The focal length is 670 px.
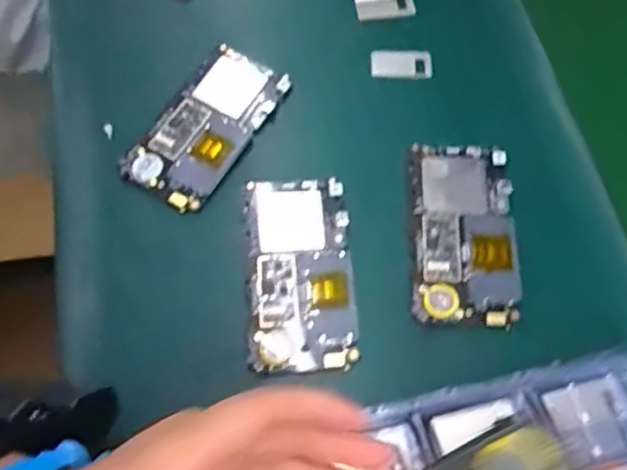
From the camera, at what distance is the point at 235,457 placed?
261 mm

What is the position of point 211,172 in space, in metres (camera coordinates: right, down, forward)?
(-0.068, -0.042, 0.448)

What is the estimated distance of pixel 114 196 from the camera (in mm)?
440

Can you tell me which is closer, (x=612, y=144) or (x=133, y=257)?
(x=133, y=257)

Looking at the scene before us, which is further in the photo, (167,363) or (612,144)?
(612,144)

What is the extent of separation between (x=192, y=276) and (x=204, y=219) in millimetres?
42

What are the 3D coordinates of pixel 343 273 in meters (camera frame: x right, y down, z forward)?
(0.019, 0.024, 0.411)

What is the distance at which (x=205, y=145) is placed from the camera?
1.498 ft

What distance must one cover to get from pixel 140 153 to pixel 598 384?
0.319 m

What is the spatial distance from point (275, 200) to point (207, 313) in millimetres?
87

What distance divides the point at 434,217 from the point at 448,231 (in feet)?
0.043

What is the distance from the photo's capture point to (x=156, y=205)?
44.0cm

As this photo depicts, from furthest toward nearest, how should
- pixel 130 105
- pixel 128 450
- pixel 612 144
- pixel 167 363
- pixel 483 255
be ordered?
pixel 612 144, pixel 130 105, pixel 483 255, pixel 167 363, pixel 128 450

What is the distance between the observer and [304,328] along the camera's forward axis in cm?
39.8

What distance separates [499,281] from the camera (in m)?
0.409

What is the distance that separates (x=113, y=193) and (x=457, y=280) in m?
0.229

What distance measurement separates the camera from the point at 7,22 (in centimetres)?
76.8

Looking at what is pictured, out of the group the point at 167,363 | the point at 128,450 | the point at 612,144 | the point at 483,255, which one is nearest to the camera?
the point at 128,450

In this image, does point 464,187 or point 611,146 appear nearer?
point 464,187

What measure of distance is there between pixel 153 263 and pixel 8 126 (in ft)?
3.697

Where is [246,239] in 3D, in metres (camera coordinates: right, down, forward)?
(-0.043, 0.003, 0.424)

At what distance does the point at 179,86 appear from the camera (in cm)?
47.3

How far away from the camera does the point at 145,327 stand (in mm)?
393
